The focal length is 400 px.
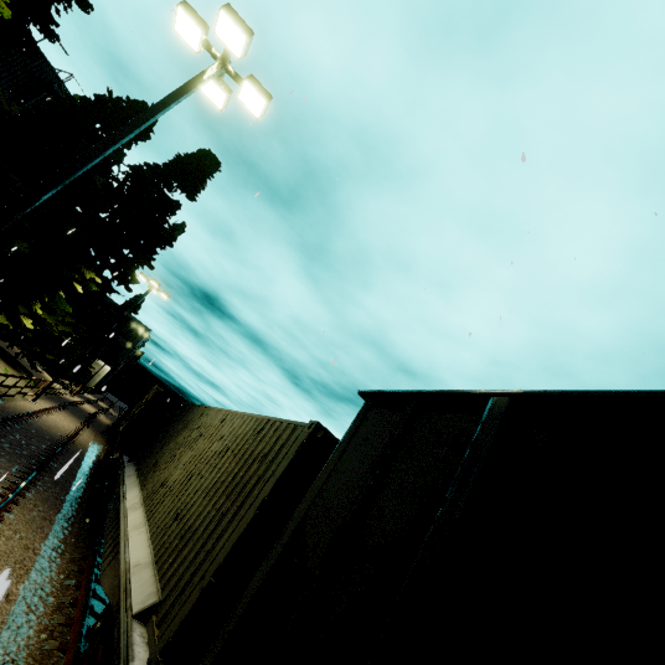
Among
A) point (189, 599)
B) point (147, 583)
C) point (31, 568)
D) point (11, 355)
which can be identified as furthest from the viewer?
point (11, 355)

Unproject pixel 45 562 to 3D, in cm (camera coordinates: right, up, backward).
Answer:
(-556, -448, -804)

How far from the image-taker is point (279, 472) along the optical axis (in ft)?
14.5

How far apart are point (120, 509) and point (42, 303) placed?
21014 mm

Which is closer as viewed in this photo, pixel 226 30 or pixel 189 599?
pixel 189 599

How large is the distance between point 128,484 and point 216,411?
331 centimetres

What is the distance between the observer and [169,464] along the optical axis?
9.24 metres

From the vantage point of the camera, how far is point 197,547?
4.78m

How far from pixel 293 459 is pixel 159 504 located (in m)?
4.41

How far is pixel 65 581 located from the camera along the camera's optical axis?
7.71m

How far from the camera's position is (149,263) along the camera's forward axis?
34420 millimetres

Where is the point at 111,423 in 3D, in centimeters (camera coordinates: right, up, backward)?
(-2370, -979, -4411)

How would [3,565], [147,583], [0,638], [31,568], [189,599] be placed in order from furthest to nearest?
[31,568] > [3,565] > [0,638] > [147,583] > [189,599]

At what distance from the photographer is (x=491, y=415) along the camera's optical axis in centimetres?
216

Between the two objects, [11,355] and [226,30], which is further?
[11,355]

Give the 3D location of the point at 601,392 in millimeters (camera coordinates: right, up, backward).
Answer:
(1212, -269, -1725)

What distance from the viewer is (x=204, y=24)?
8484 millimetres

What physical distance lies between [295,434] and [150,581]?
2490 millimetres

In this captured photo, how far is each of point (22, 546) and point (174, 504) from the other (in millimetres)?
3827

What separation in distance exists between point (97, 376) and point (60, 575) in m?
68.9

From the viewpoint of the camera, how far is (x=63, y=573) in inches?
314

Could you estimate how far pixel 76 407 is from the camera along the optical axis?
1442 inches

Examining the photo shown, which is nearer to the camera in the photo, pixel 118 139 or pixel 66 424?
pixel 118 139
